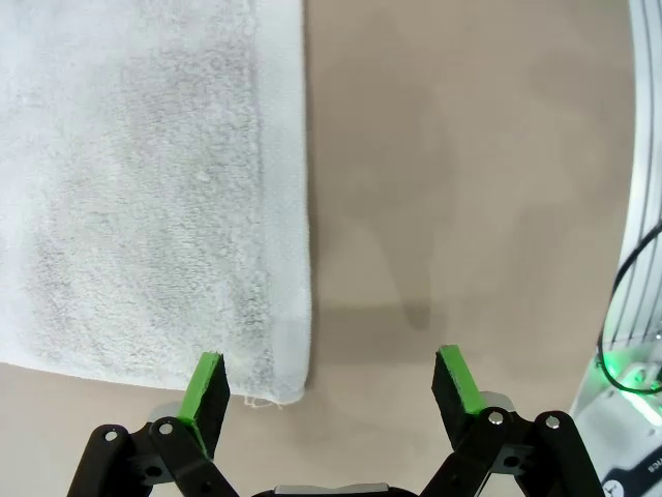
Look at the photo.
What's the 3D distance the cream-white towel at x=133, y=187 to the point at x=91, y=173? roughly 0.022 m
Estimate how far from the lens the point at x=587, y=415 is. About 0.340 m from the camera.
Find the real distance, not the image one, between the point at x=628, y=343 and the point at x=546, y=16. Approximately 0.390 m.
